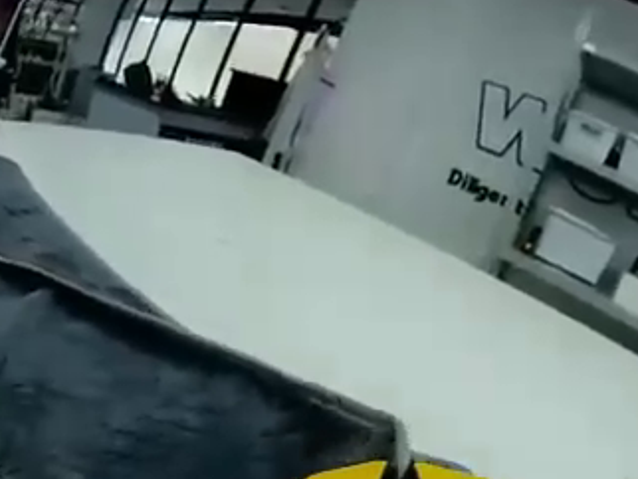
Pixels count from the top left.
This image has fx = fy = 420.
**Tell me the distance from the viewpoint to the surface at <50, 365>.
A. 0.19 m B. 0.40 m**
A. 0.19 m

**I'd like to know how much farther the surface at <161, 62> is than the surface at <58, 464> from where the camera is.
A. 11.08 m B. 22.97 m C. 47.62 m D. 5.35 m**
D. 5.35 m

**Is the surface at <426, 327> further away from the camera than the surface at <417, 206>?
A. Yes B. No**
B. No

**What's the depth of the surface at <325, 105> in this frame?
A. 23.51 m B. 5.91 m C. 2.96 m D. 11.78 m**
C. 2.96 m

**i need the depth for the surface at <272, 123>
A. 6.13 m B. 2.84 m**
B. 2.84 m

